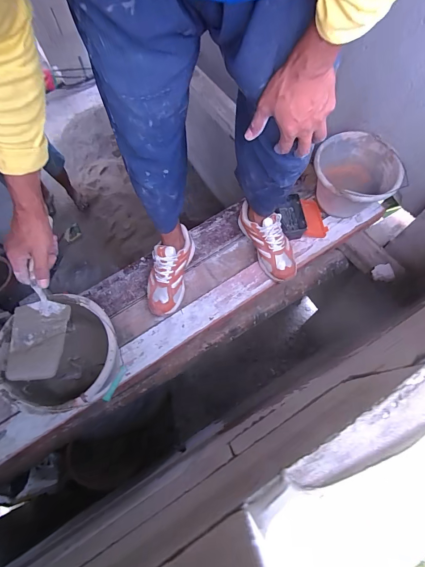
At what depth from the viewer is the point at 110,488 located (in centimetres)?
161.5

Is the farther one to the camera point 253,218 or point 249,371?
point 249,371

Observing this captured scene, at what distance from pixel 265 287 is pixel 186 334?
0.920ft

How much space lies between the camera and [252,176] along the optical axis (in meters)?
0.729

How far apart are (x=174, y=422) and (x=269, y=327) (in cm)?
90.4

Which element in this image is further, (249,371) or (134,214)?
(134,214)

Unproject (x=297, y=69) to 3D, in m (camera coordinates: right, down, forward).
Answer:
(0.114, -0.286, 0.423)

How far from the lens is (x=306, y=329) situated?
1.917 meters

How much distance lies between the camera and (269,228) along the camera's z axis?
0.878 m

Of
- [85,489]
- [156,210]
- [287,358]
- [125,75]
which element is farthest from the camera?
[287,358]

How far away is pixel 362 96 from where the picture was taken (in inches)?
35.74

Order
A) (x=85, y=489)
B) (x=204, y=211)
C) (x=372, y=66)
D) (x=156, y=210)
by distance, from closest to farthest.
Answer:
1. (x=156, y=210)
2. (x=372, y=66)
3. (x=85, y=489)
4. (x=204, y=211)

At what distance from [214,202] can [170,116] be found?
1.843 meters

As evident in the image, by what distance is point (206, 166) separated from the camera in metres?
2.227

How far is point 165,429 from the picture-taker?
65.87 inches

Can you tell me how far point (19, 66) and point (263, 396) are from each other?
1.846m

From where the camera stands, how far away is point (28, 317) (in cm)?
55.4

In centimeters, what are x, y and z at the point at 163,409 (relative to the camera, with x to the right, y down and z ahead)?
(-29.3, 75.8, 176.1)

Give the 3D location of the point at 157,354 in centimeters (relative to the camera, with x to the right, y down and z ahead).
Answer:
(-16.0, 20.9, 86.1)

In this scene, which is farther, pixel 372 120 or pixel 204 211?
pixel 204 211

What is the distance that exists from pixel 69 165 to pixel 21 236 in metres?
2.318

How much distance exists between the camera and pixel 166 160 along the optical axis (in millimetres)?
624

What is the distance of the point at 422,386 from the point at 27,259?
590 millimetres
